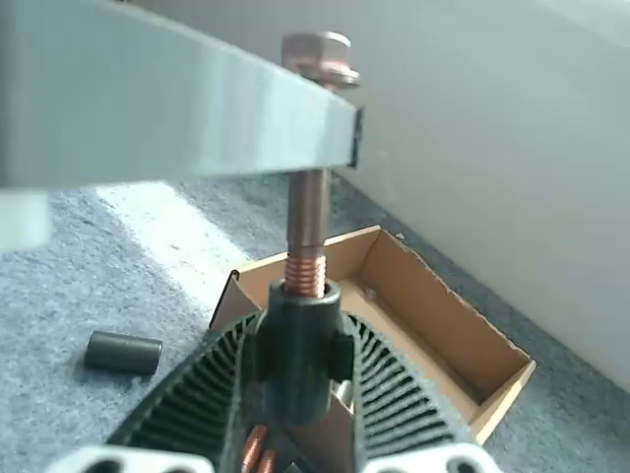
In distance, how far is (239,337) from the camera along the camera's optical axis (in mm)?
110

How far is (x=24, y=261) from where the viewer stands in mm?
256

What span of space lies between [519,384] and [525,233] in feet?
0.661

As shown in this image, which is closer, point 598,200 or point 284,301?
point 284,301

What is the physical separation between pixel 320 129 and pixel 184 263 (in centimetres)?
25.2

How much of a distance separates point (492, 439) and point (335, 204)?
264mm

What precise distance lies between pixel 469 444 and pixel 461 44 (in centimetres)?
42.2

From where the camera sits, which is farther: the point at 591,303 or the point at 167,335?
the point at 591,303

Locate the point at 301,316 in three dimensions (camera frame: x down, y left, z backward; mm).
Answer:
(19, 6, -104)

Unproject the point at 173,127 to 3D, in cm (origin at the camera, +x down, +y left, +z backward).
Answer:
(-1.2, 1.7, -4.9)

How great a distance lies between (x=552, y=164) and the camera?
0.406 meters

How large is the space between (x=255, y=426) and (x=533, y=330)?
0.318 m

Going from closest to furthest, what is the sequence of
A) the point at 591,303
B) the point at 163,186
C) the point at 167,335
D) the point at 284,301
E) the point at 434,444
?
the point at 434,444 < the point at 284,301 < the point at 167,335 < the point at 163,186 < the point at 591,303

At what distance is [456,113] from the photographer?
442 millimetres

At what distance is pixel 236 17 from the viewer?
1.852 feet

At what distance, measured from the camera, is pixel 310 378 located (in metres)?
0.111

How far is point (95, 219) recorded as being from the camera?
0.309 m

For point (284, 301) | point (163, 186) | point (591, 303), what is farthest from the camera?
point (591, 303)

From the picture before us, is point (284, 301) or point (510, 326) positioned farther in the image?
point (510, 326)

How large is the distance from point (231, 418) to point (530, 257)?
41.8 cm

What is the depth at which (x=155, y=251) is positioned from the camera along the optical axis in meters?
0.308

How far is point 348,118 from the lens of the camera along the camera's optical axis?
9.6 cm

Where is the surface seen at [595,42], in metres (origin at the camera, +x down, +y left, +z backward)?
(-0.158, -0.218, -0.361)
